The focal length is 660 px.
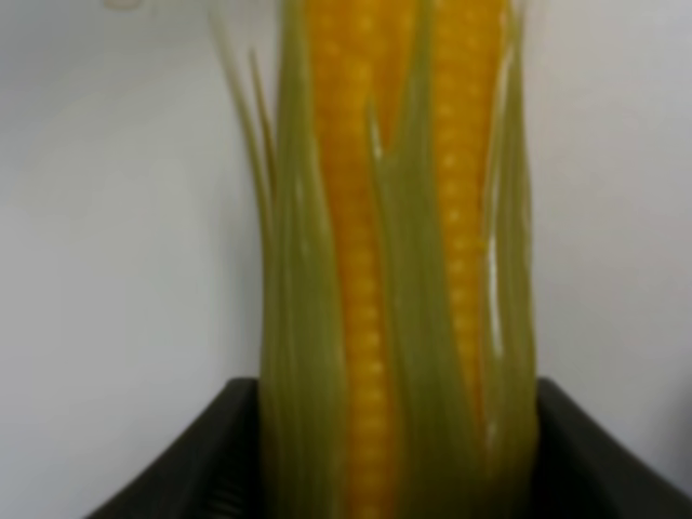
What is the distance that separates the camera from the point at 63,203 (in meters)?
0.157

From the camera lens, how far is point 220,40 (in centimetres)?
14.7

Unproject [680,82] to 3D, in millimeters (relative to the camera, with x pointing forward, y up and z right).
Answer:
(119, 31, 60)

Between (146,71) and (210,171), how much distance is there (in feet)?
0.094

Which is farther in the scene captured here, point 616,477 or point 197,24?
point 197,24

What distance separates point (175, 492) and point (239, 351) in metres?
0.066

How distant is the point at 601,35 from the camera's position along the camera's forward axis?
0.404 ft

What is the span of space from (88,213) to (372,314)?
0.092 m

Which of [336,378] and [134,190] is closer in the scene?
[336,378]

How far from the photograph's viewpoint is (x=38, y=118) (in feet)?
0.525

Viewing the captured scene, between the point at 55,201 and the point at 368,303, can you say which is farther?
the point at 55,201

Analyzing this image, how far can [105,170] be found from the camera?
6.06 inches

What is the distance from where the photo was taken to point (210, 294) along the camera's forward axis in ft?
0.477

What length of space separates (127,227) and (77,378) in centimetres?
3.7

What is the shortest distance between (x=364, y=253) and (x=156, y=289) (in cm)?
7.3

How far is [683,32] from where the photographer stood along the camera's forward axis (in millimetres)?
119

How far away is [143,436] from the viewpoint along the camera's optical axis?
0.489 ft

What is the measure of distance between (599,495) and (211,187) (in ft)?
0.331

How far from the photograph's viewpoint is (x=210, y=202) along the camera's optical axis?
146mm

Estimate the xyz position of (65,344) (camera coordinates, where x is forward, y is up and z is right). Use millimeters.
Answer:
(155, -21, -65)

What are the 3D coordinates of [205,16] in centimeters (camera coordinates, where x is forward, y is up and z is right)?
(14.9, 5.4, -3.1)
